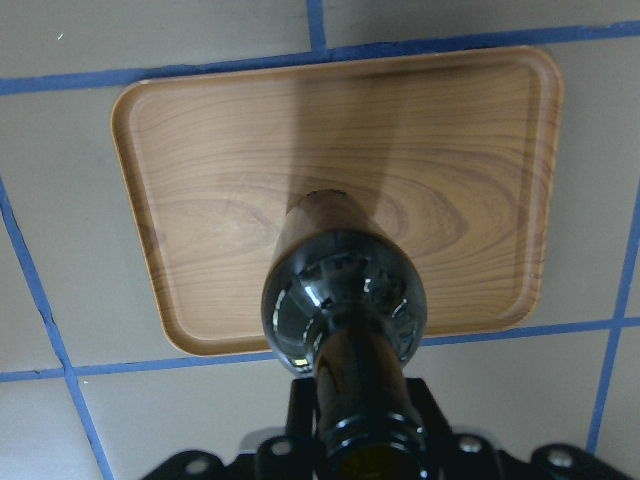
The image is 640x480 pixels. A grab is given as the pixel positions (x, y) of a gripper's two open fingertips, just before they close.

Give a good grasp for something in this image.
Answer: [[129, 245], [165, 238]]

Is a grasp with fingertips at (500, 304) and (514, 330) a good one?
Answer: Yes

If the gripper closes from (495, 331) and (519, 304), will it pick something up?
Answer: No

